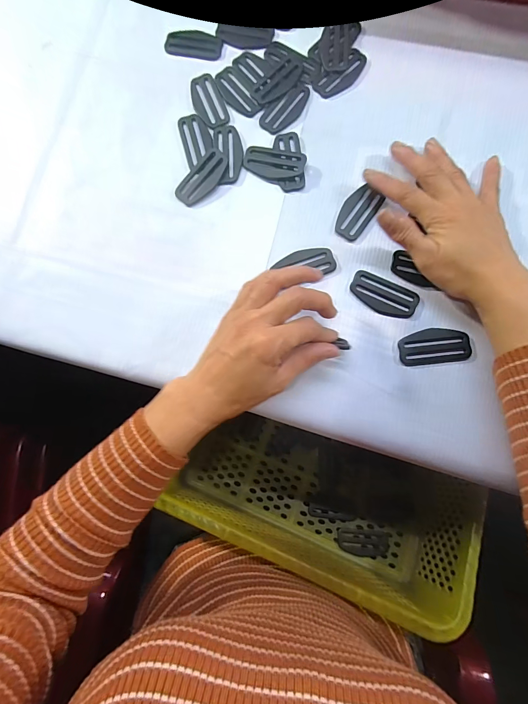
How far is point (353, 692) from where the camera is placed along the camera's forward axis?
172 millimetres

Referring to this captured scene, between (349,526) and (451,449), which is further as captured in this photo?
(349,526)

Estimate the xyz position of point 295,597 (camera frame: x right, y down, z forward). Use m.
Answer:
(0.027, 0.212, 0.292)

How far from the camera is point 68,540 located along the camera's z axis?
0.775ft

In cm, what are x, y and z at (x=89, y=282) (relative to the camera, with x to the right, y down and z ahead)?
(-16.3, -6.5, 31.6)

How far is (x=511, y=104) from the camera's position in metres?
0.322

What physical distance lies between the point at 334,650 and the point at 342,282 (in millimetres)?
263

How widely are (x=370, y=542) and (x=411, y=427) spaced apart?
8.56 inches

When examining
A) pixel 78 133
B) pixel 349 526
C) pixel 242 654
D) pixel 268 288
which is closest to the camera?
pixel 242 654

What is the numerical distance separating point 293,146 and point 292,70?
82mm

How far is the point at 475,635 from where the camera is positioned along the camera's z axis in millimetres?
407

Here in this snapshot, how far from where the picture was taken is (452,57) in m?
0.333

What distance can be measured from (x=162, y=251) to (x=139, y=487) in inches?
8.15

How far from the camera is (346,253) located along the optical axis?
307 mm

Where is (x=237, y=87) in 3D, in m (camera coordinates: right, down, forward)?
(-0.027, -0.265, 0.337)

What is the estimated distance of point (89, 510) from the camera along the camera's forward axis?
0.791 ft

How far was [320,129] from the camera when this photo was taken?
0.329 metres

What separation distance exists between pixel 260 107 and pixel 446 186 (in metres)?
0.195

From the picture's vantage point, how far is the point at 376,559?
40.9 cm

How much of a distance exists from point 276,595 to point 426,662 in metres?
0.256

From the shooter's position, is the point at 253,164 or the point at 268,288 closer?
the point at 268,288

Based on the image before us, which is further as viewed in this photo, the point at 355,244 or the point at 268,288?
the point at 355,244

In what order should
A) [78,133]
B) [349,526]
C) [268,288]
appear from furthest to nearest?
[349,526], [78,133], [268,288]
